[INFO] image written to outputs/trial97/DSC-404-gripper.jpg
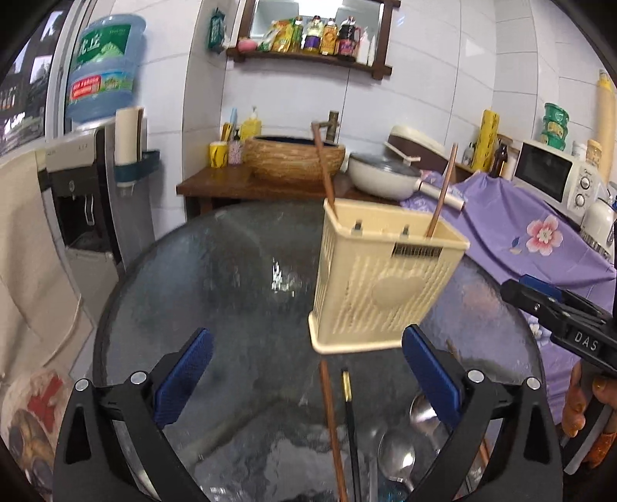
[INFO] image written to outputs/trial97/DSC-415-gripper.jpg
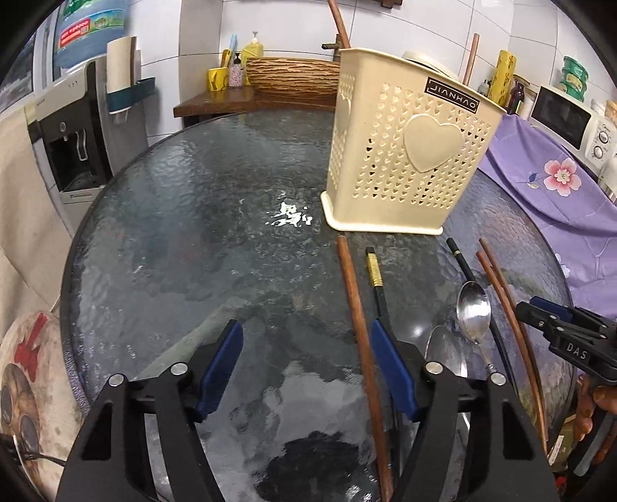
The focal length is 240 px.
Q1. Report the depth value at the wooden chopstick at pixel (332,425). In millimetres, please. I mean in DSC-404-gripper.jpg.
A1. Approx. 186mm

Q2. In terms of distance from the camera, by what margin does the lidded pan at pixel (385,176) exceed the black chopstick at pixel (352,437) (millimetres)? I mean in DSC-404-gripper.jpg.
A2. Approx. 539mm

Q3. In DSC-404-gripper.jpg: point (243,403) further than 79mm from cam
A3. Yes

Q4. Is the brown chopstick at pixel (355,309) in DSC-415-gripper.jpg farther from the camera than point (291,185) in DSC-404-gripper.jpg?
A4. No

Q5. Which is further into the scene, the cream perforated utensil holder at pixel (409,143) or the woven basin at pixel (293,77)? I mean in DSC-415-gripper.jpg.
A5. The woven basin

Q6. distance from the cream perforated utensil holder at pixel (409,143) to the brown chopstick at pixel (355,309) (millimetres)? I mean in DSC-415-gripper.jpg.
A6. Approx. 128mm

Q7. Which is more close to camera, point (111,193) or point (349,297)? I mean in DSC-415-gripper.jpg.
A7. Point (349,297)

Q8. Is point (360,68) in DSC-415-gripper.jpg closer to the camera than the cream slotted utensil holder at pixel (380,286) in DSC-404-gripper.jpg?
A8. Yes

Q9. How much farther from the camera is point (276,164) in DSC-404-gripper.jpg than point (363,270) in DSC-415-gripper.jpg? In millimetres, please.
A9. 529mm

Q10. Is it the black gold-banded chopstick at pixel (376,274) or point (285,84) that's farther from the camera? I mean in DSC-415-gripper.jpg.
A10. Point (285,84)

